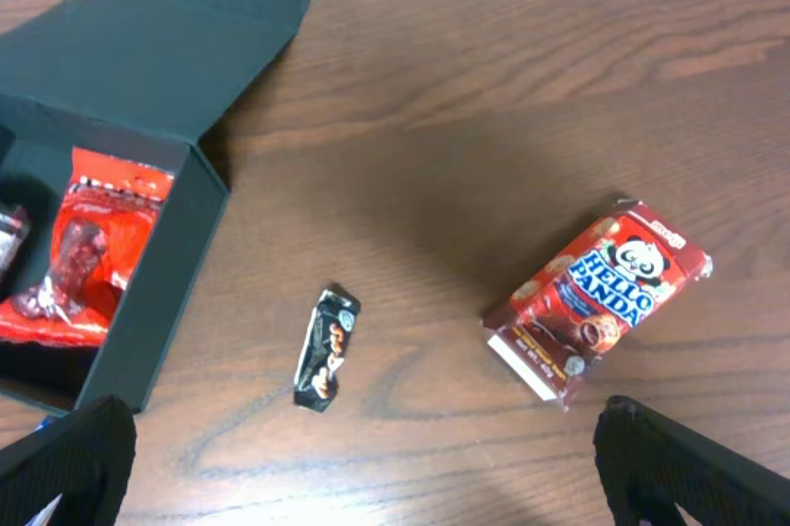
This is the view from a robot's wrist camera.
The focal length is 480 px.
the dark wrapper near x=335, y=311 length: 0.08 meters.
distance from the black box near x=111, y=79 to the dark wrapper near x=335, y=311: 0.23 meters.
